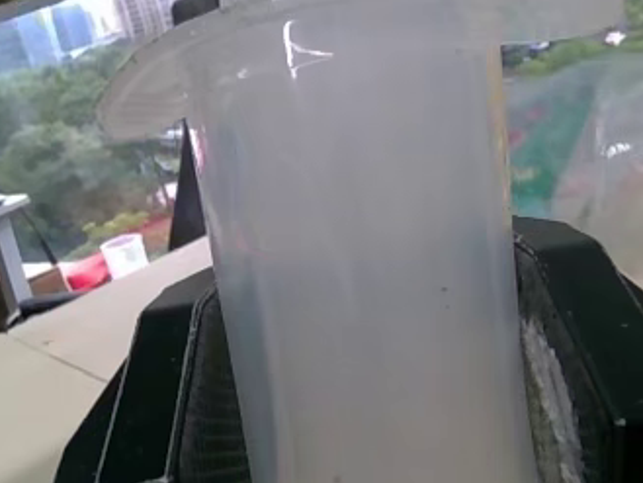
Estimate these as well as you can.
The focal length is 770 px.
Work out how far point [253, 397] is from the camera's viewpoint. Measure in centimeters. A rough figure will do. 8cm
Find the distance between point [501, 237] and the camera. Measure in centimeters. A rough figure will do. 8cm
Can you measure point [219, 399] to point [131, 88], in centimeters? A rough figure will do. 3cm
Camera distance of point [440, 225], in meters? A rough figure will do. 0.08m
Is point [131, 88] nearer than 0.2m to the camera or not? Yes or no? yes
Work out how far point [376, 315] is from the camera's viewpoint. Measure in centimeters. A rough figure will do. 8cm
